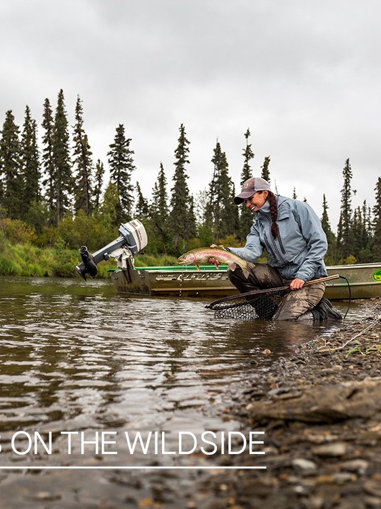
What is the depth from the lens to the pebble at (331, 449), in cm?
187.7
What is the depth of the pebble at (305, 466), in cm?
179.0
